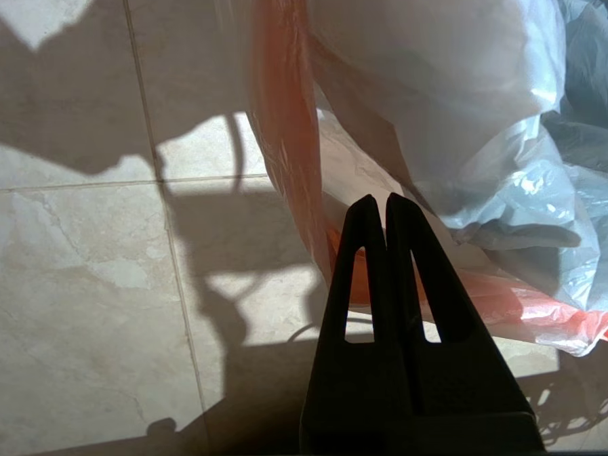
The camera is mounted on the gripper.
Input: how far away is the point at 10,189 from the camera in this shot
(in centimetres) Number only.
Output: 36.1
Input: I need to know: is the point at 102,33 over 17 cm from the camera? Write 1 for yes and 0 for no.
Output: 1
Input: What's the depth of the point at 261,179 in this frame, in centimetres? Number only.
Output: 38.5
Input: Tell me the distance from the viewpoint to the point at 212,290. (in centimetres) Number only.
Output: 43.6
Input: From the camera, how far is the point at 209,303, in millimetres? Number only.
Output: 444
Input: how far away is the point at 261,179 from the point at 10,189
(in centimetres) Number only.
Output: 19.2
